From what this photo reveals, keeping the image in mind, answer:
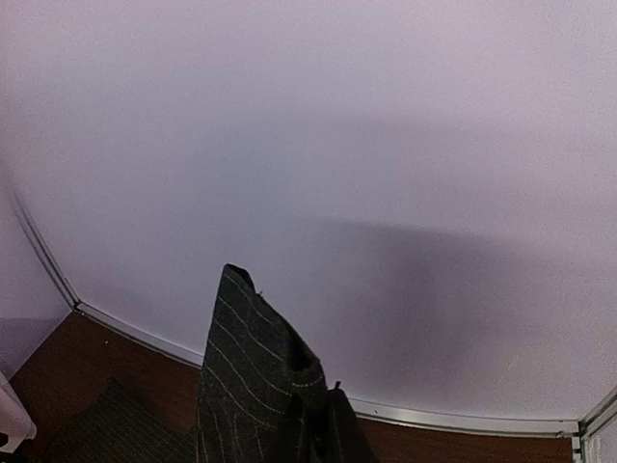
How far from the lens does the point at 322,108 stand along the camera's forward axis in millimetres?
243

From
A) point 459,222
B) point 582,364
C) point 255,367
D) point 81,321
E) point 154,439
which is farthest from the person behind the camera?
point 81,321

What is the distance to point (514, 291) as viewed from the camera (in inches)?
10.62

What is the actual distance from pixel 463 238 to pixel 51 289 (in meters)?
0.949

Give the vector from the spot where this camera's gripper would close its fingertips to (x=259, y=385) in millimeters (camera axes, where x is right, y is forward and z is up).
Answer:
(-21, 16, -1)

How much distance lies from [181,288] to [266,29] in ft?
1.240

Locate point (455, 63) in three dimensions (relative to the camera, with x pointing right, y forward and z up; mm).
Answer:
(97, 189, 114)

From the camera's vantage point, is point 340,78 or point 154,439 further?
point 154,439

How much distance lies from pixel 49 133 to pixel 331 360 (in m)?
0.555

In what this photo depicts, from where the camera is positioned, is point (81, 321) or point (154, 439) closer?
point (154, 439)

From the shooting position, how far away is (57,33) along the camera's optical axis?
276mm

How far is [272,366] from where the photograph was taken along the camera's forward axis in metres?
0.105

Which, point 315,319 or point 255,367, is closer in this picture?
point 255,367

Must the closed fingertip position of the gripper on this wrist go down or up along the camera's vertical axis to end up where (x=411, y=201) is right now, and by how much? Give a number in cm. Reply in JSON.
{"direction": "up", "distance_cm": 7.8}

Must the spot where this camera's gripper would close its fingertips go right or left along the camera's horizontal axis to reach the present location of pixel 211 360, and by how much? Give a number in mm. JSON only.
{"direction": "left", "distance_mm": 47}

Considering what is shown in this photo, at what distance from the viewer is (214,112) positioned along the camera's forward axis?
277mm

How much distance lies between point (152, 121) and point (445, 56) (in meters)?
0.285

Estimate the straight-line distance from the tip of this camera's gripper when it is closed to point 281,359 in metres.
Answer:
0.020

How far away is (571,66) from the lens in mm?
155

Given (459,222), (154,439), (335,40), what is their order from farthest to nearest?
1. (154,439)
2. (459,222)
3. (335,40)

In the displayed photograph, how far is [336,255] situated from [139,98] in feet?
0.873

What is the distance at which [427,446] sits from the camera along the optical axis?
380 millimetres

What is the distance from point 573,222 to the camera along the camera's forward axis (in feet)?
0.699

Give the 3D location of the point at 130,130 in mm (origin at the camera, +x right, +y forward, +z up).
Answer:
(-210, 324, 113)

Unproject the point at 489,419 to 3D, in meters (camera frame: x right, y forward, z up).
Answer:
(0.270, 0.394, -0.291)

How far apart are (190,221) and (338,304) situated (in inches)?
7.75

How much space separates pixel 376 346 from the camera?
37.8cm
